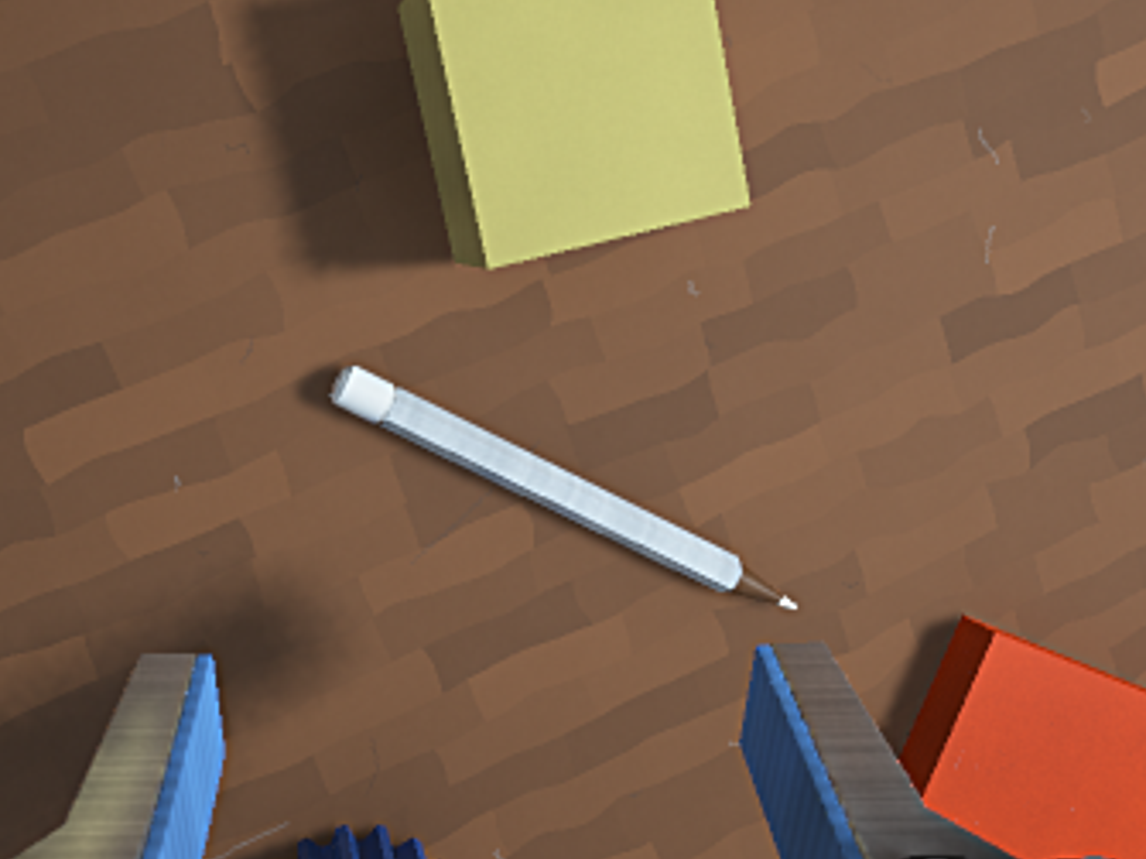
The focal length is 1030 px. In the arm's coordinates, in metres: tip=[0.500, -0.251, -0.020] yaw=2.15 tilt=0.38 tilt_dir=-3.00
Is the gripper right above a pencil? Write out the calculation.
Pencil: at (545, 484)
Where the gripper would land: (419, 569)
Offset right in the picture ≈ 0.021 m
Offset up in the picture ≈ 0.015 m
Picture right, in the arm's axes = (cos(yaw), sin(yaw)) = (cos(2.15), sin(2.15)) = (-0.547, 0.837)
Picture up, in the arm's axes = (-sin(yaw), cos(yaw)) = (-0.837, -0.547)
Move = offset right × picture right + offset up × picture up = 0.021 × (-0.547, 0.837) + 0.015 × (-0.837, -0.547) = (-0.024, 0.009) m
Target = tip + move = (0.500, -0.251) + (-0.024, 0.009) = (0.476, -0.242) m
Distance to move = √((-0.024)² + 0.009²) = 0.026 m
Lined up (within 0.02 m)? 0.026 ≥ 0.02, so no
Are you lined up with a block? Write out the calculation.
Block: at (573, 94)
Where the gripper would land: (419, 569)
Offset right in the picture ≈ 0.019 m
Offset up in the picture ≈ 0.078 m
Picture right, in the arm's axes = (cos(yaw), sin(yaw)) = (cos(2.15), sin(2.15)) = (-0.547, 0.837)
Picture up, in the arm's axes = (-sin(yaw), cos(yaw)) = (-0.837, -0.547)
Move = offset right × picture right + offset up × picture up = 0.019 × (-0.547, 0.837) + 0.078 × (-0.837, -0.547) = (-0.076, -0.027) m
Target = tip + move = (0.500, -0.251) + (-0.076, -0.027) = (0.424, -0.278) m
Distance to move = √((-0.076)² + (-0.027)²) = 0.081 m
Lined up (within 0.02 m)? 0.081 ≥ 0.02, so no
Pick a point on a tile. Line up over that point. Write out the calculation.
Tile: at (1089, 788)
Where the gripper would land: (419, 569)
Offset right in the picture ≈ 0.131 m
Offset up in the picture ≈ -0.051 m
Picture right, in the arm's axes = (cos(yaw), sin(yaw)) = (cos(2.15), sin(2.15)) = (-0.547, 0.837)
Picture up, in the arm's axes = (-sin(yaw), cos(yaw)) = (-0.837, -0.547)
Move = offset right × picture right + offset up × picture up = 0.131 × (-0.547, 0.837) + (-0.051) × (-0.837, -0.547) = (-0.029, 0.138) m
Target = tip + move = (0.500, -0.251) + (-0.029, 0.138) = (0.471, -0.113) m
Distance to move = √((-0.029)² + 0.138²) = 0.141 m
Lined up already (within 0.02 m)? 0.141 ≥ 0.02, so no
